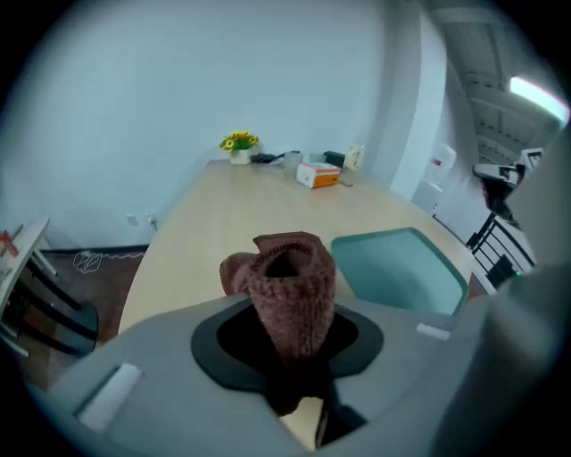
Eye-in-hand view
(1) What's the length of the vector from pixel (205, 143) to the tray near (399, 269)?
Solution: ~97.0 centimeters.
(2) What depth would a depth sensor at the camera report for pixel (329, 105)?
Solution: ~68.4 centimeters.
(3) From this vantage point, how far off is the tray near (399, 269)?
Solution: ~21.3 centimeters.
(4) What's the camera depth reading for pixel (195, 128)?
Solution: ~55.7 centimeters.
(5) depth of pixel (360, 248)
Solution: ~25.0 centimeters.
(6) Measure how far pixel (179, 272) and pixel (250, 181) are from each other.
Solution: ~38.0 centimeters.
